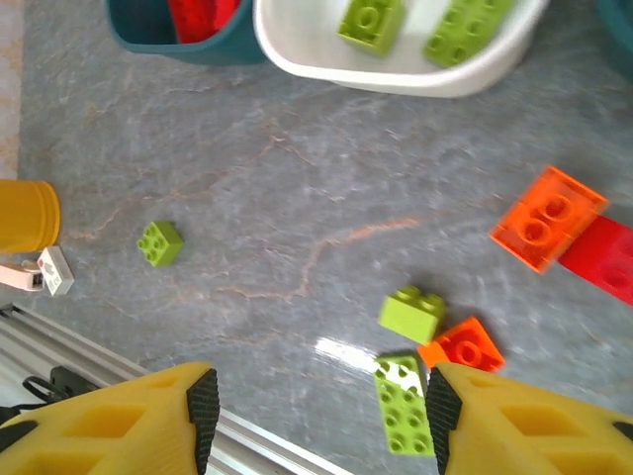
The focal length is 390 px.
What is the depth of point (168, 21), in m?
0.35
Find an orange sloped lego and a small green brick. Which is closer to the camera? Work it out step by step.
Orange sloped lego: at (559, 207), depth ~ 19.8 cm
Small green brick: at (161, 242), depth ~ 35.3 cm
Compare the depths: 19.8 < 35.3
Closer: orange sloped lego
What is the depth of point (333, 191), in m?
0.29
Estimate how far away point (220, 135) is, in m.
0.34
